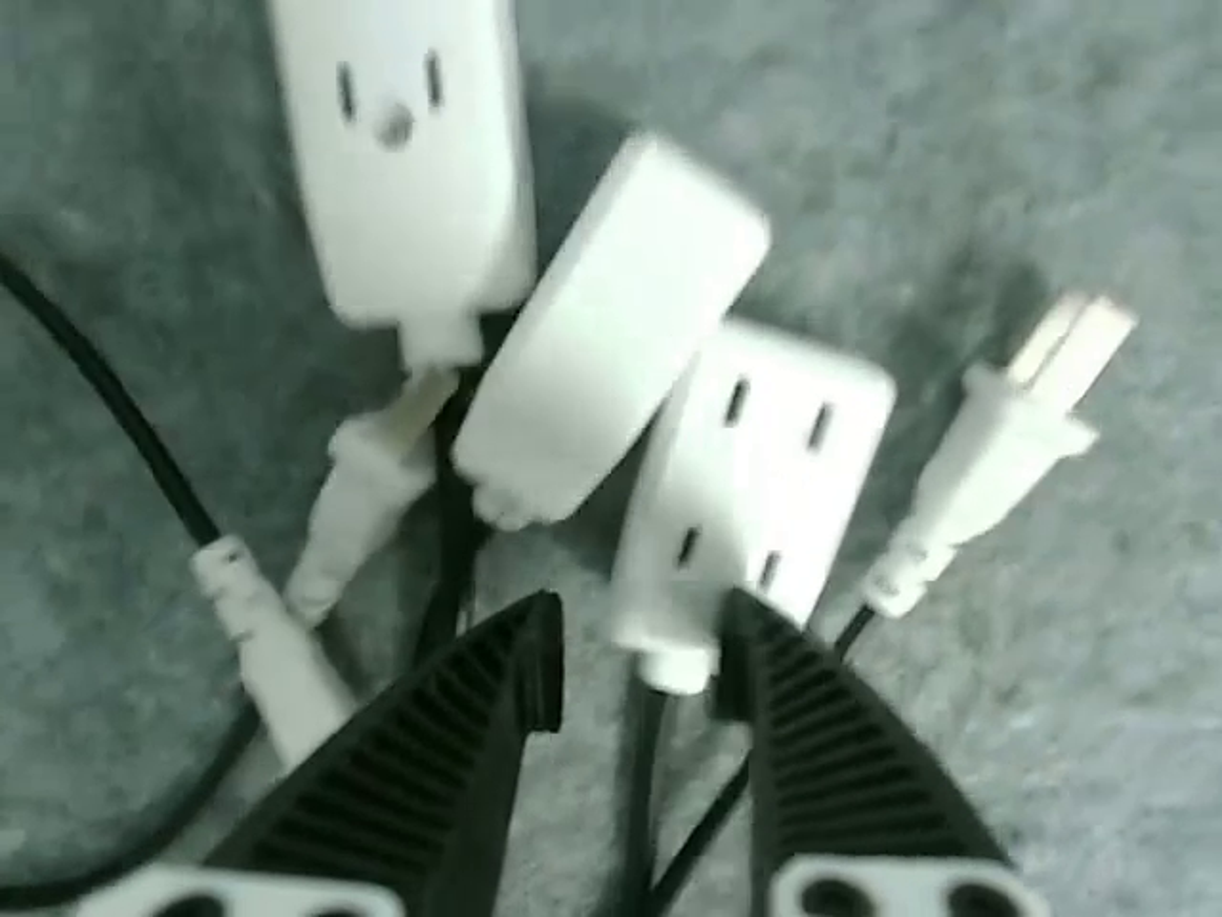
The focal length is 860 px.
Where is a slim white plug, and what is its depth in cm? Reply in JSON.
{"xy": [384, 472], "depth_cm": 12.4}
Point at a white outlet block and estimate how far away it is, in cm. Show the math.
Location: (669, 243)
Endpoints: (485, 515), (711, 175)
Size in the image = √((711 − 485)² + (515 − 175)²) = 408 px
Actual size ≈ 5.9 cm
Distance from the camera = focal length × actual size / size in the image = 860 × 5.9 / 408 = 12.4 cm
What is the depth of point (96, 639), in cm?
15.4
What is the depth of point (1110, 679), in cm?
14.0
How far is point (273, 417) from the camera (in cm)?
14.4
